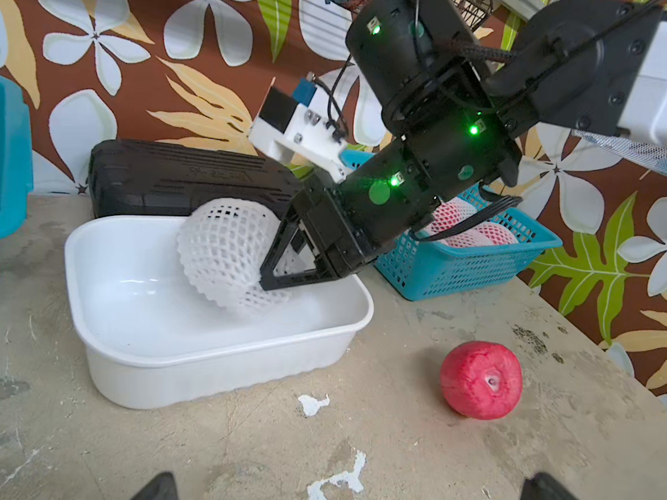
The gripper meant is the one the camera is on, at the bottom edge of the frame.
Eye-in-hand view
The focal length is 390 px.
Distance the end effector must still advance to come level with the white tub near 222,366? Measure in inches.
roughly 6.3 inches
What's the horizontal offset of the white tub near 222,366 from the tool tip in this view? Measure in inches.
left: 3.7 inches
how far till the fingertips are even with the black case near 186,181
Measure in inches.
roughly 14.1 inches
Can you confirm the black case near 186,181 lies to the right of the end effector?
nope
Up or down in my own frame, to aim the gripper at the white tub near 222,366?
down
